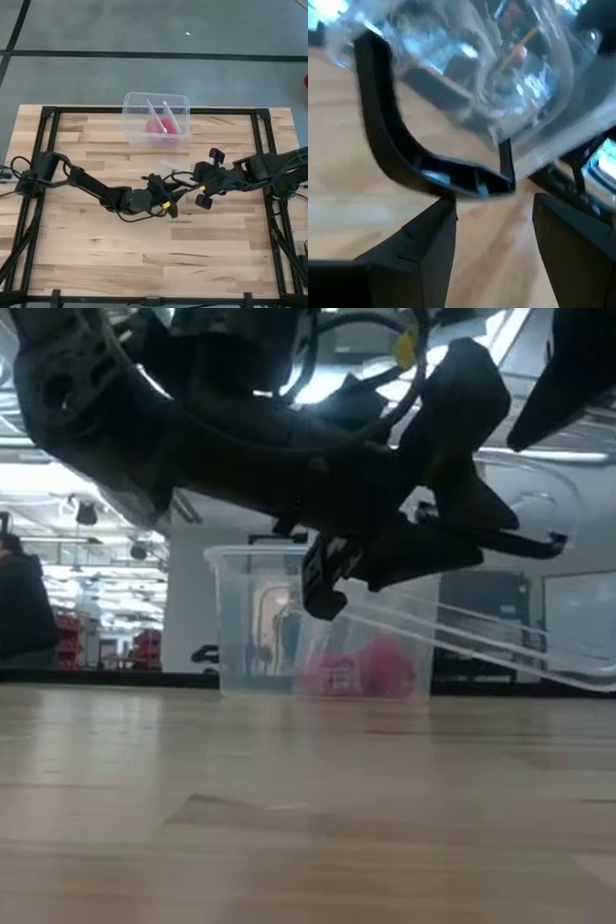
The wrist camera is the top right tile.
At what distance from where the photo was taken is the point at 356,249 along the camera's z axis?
0.193 meters

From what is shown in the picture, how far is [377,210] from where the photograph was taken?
0.231 meters

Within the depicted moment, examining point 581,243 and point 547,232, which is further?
point 547,232

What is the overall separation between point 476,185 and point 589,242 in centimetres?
4.9

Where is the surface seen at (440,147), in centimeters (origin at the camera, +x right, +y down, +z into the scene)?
(-2.8, -0.8, 36.6)

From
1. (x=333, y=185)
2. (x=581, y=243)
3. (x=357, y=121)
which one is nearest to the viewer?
(x=581, y=243)

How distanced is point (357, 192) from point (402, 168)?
0.174 m

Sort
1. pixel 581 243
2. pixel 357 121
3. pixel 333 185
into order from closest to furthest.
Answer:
pixel 581 243 < pixel 333 185 < pixel 357 121

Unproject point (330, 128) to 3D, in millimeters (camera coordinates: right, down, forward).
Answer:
(-138, -26, 287)

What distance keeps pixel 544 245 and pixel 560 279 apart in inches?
0.51

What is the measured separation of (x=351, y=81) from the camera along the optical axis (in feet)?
1.303

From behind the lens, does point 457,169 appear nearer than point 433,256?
No

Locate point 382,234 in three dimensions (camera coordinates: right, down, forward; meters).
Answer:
(-0.062, 0.063, 0.214)

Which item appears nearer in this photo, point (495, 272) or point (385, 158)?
point (385, 158)

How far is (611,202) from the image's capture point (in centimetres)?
48.5

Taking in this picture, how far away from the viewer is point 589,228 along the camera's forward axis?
0.232 ft

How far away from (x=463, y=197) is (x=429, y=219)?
0.024 m

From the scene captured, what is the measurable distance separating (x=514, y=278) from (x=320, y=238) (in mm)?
163

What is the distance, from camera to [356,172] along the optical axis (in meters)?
0.255

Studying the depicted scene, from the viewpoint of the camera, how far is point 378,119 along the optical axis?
74mm

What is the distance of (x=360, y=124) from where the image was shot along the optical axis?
32.2 centimetres

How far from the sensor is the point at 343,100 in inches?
13.62

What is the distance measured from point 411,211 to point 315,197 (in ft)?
0.260
